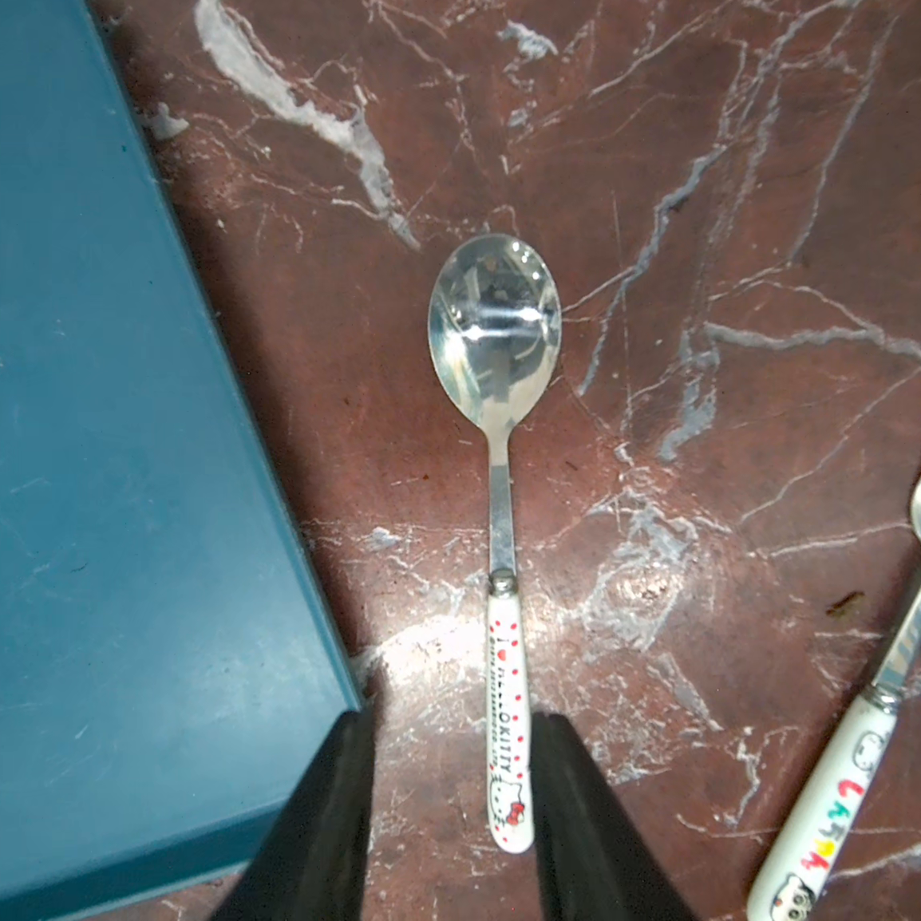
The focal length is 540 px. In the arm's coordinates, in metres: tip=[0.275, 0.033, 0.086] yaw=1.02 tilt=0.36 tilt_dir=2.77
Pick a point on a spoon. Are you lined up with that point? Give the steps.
Spoon: at (494, 321)
Where the gripper would land: (468, 578)
Gap right in the picture ~ 0.006 m
Gap up in the picture ~ 0.073 m
Picture right, in the arm's axes = (cos(yaw), sin(yaw)) = (cos(1.02), sin(1.02)) = (0.523, 0.852)
Picture up, in the arm's axes = (-sin(yaw), cos(yaw)) = (-0.852, 0.523)
Move = gap right * picture right + gap up * picture up = 0.006 * (0.523, 0.852) + 0.073 * (-0.852, 0.523) = (-0.059, 0.043) m
New position = tip + move = (0.275, 0.033) + (-0.059, 0.043) = (0.216, 0.076) m
Length of the move = sqrt((-0.059)**2 + 0.043**2) = 0.073 m
Lined up (within 0.02 m)? 0.073 >= 0.02, so no
